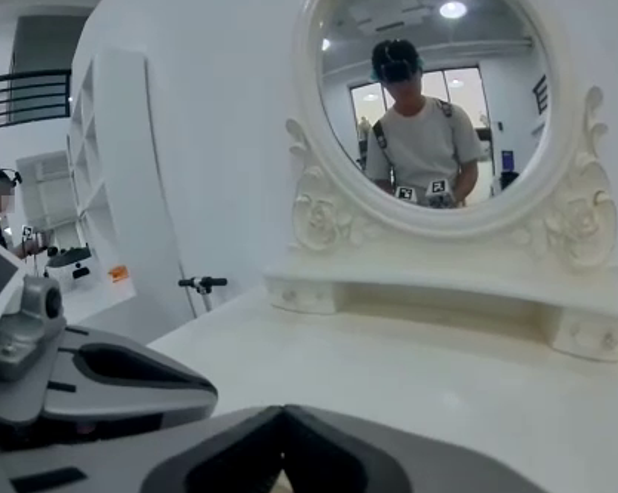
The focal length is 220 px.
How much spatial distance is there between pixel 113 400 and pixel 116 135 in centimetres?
111.2

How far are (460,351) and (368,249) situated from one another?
0.865ft

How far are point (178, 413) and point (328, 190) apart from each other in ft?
1.541

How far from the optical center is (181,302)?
0.963 m

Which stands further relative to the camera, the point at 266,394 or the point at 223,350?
the point at 223,350

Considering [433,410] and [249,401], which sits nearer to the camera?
[433,410]

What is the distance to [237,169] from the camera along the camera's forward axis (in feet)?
2.144

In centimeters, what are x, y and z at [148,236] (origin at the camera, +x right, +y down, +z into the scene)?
(-69.4, -7.2, 85.2)

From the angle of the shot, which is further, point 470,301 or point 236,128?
point 236,128

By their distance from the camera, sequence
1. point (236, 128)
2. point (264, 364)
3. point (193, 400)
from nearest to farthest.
1. point (193, 400)
2. point (264, 364)
3. point (236, 128)

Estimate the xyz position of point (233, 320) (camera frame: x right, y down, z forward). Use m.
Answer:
(-0.166, 0.159, 0.452)

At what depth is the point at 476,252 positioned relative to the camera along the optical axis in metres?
0.363

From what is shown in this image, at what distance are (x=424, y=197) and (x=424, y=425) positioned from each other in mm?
370

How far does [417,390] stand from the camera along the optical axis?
22.0cm

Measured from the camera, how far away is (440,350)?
285mm

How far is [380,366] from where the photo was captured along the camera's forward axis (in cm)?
27.1

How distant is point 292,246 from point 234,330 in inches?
10.15

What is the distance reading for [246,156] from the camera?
62.5cm

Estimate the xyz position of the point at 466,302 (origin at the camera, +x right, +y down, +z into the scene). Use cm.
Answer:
(30.2, 9.4, 37.6)

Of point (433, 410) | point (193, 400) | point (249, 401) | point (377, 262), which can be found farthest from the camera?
point (377, 262)

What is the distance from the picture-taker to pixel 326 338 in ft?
1.160

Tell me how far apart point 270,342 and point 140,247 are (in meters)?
0.818

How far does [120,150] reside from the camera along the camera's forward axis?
29.42 inches
